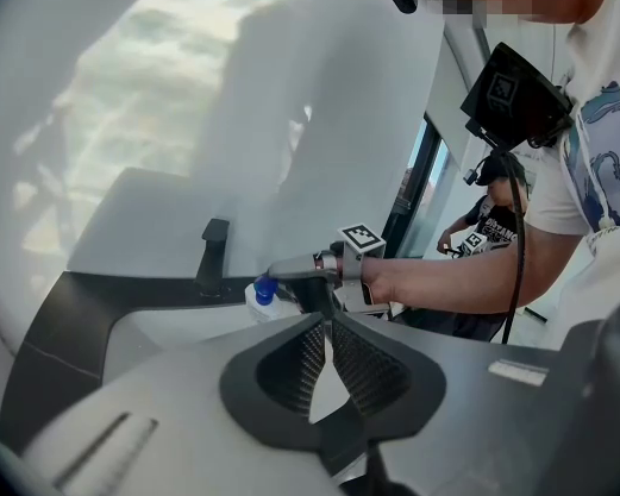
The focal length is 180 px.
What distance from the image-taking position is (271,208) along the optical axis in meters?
0.476

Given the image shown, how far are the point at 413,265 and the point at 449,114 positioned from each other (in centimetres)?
172.9

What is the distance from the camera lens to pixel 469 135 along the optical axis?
55.02 inches

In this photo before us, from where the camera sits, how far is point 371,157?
1.858 ft

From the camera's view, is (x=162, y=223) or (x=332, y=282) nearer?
(x=332, y=282)

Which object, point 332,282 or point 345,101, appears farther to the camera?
point 345,101

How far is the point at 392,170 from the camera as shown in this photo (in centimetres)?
65.2

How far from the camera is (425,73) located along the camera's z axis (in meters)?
0.481

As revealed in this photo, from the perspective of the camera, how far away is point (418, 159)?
125.7cm

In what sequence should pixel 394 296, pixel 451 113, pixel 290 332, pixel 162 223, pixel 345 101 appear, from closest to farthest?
pixel 290 332
pixel 394 296
pixel 162 223
pixel 345 101
pixel 451 113

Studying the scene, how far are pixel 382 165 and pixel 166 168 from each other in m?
0.680

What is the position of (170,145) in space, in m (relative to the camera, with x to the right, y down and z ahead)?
(-0.292, -0.199, 0.288)

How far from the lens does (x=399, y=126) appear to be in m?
0.559

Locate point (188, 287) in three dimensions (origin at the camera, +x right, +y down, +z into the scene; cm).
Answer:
(-30.3, 10.3, 41.2)

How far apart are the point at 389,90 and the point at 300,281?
69.9 centimetres

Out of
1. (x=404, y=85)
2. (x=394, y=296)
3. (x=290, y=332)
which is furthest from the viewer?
(x=404, y=85)

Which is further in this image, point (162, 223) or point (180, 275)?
point (180, 275)

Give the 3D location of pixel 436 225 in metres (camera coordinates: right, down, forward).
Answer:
(1.622, -0.264, 1.978)

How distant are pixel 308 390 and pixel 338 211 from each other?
1.837ft

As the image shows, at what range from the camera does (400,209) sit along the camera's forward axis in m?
1.374

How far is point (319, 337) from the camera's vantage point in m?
0.103

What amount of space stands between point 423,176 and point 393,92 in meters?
1.064

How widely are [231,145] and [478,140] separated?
2.681m
